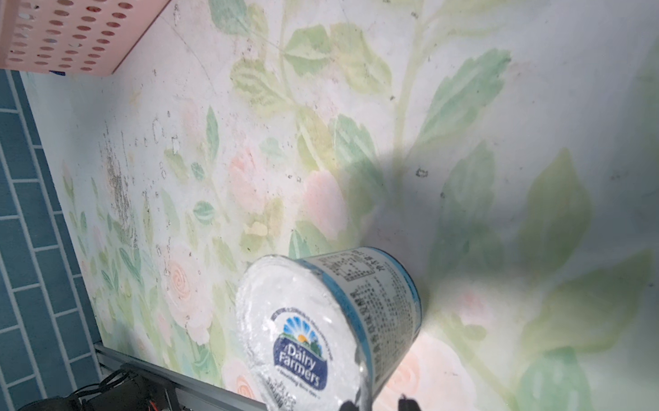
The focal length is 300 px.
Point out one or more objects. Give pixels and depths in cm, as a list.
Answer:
- small blue-and-white foil-lidded yogurt cup (322, 334): 10.3 cm

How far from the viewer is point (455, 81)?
124mm

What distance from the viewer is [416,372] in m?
0.152

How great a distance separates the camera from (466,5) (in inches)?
4.65

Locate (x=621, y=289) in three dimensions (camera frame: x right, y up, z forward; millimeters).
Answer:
(102, -27, 91)

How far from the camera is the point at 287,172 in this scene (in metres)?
0.203

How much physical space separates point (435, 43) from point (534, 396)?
5.78 inches

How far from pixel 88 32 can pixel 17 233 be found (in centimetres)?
56.4

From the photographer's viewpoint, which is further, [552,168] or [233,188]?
[233,188]

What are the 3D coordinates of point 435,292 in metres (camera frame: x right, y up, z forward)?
(0.052, -0.040, 0.140)

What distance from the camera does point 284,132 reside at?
0.652 feet

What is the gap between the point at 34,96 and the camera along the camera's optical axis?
611 mm

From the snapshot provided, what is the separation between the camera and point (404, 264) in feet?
0.493

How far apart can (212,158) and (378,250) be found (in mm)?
167

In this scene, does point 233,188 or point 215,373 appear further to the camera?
point 215,373

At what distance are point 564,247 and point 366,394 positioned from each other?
0.088 meters

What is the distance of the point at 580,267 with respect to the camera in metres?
0.099

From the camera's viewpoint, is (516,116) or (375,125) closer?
(516,116)
